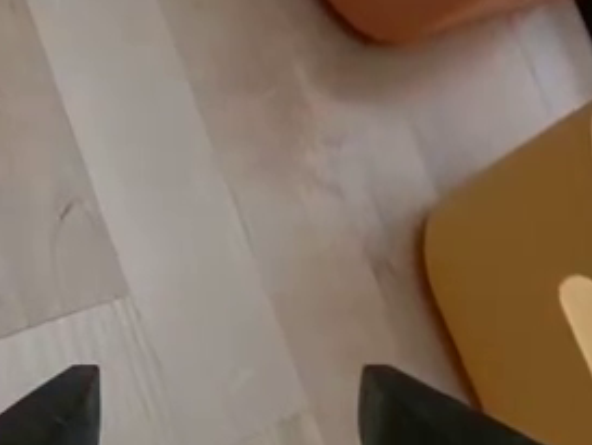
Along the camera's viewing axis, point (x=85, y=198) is 198 mm out.
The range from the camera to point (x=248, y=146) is 241 mm.
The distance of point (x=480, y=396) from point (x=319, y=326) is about 67 mm.
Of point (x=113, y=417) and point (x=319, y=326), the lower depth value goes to point (x=113, y=417).
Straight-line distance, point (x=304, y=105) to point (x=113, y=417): 134 mm.
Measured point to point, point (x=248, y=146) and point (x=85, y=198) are 64 mm apart.
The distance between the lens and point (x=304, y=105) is 262 mm.
